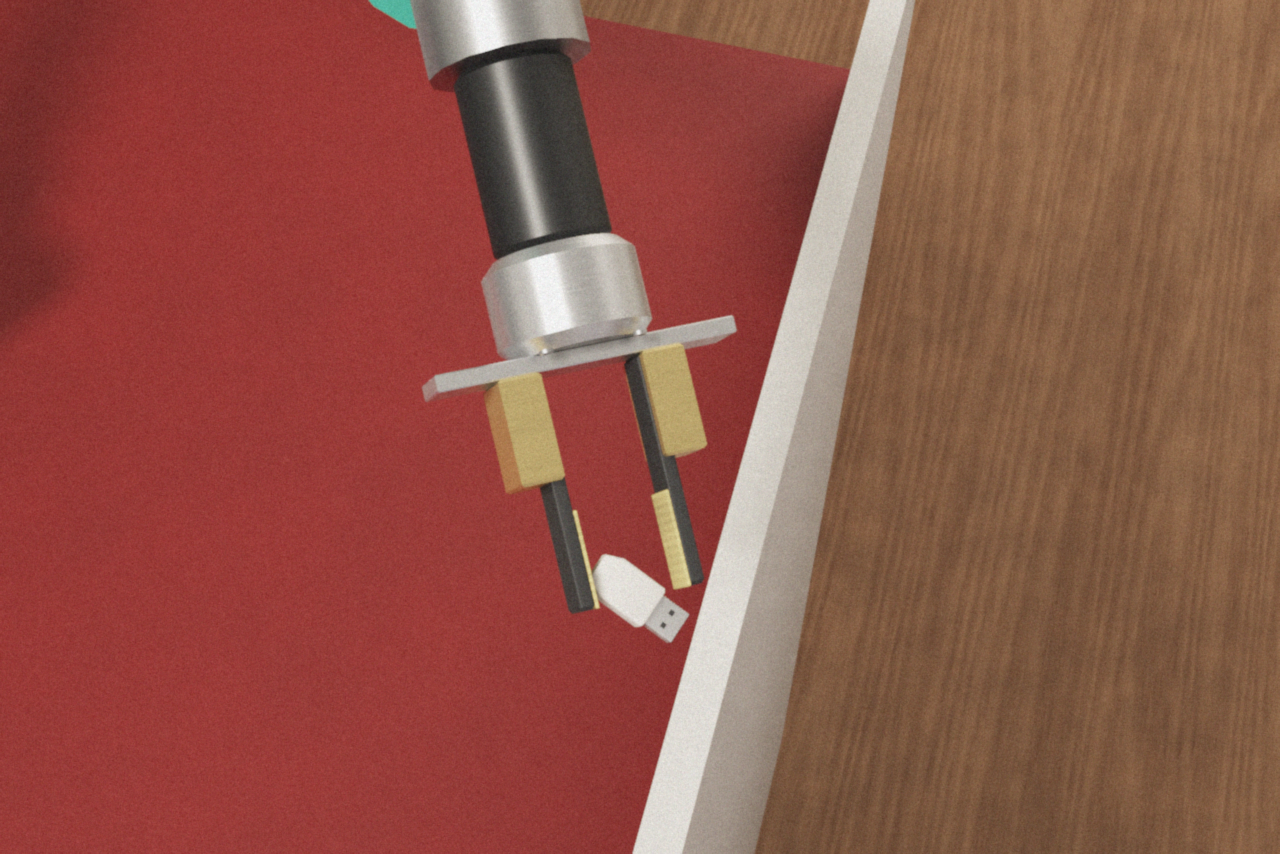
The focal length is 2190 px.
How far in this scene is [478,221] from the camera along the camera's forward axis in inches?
52.69

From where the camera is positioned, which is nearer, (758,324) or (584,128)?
(584,128)

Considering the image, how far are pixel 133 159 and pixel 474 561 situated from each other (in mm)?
369

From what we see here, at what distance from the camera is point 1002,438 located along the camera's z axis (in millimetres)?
2384

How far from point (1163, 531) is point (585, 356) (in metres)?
1.669

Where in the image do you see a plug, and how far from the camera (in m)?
(636, 597), 0.756 m

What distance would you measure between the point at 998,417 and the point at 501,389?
171.4 centimetres

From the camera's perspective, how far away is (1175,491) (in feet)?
7.708

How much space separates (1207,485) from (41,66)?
1.406 metres

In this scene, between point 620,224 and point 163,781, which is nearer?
point 163,781

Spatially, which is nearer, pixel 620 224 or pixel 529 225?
pixel 529 225

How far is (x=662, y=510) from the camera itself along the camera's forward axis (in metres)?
0.767

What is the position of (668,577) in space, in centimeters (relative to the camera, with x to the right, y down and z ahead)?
(1.5, 8.1, 118.6)

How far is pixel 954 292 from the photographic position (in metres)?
2.509

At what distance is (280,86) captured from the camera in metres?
1.402

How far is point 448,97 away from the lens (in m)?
1.402

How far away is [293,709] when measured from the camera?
1.128 m

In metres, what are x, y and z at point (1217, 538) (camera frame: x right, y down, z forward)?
(0.609, 0.118, 2.314)
